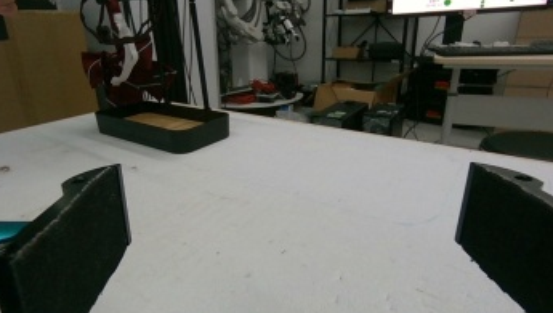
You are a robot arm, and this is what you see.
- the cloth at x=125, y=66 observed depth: 0.50 m
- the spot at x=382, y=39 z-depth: 3.13 m
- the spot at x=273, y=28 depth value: 2.98 m
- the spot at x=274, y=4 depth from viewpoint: 3.01 m
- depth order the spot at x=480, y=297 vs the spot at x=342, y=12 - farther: the spot at x=342, y=12
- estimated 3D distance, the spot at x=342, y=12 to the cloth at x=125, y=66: 2.85 m
